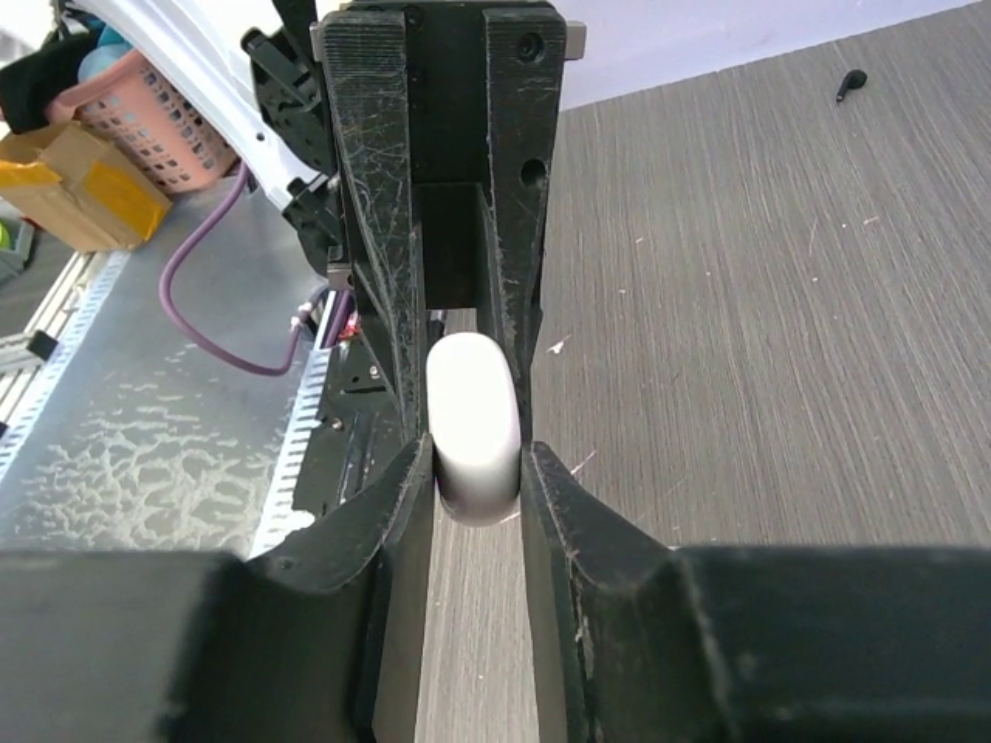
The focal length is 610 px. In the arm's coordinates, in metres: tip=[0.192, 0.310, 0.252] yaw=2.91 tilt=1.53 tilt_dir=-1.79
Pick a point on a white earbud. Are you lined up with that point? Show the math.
White earbud: at (473, 410)
Where the gripper would land if lowered straight down: (478, 451)
Error right in the image ≈ 0.004 m
Error up in the image ≈ 0.001 m
Image right, in the arm's axes = (cos(yaw), sin(yaw)) = (cos(2.91), sin(2.91)) = (-0.973, 0.230)
Image up, in the arm's axes = (-sin(yaw), cos(yaw)) = (-0.230, -0.973)
Move = error right × image right + error up × image up = 0.004 × (-0.973, 0.230) + 0.001 × (-0.230, -0.973) = (-0.004, 0.000) m
Target = tip + move = (0.192, 0.310) + (-0.004, 0.000) = (0.188, 0.310) m
Distance to move = √((-0.004)² + 0.000²) = 0.004 m
Lined up (within 0.02 m)? 0.004 < 0.02, so yes
